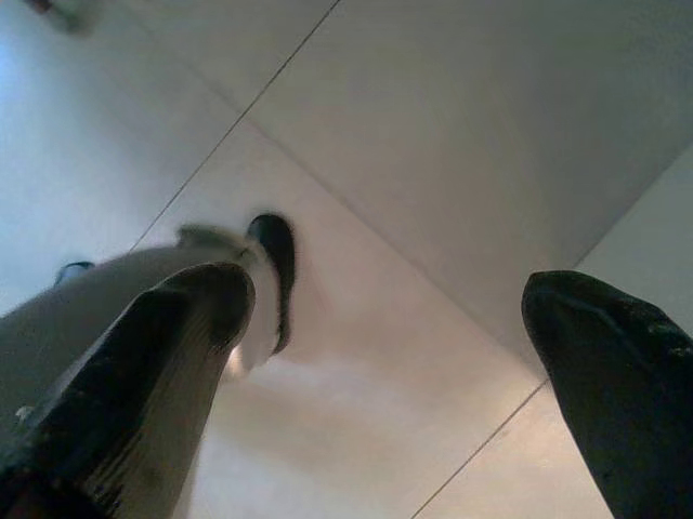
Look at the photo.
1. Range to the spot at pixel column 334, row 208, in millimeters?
around 575 millimeters
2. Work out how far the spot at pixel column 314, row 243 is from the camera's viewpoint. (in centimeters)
around 58.9 centimeters
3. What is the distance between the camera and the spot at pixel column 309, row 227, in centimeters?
around 58.6 centimeters
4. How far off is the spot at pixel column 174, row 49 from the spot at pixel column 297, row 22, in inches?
around 6.1 inches
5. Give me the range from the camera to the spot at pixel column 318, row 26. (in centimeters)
around 53.7 centimeters
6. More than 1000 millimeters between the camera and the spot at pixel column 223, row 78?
no
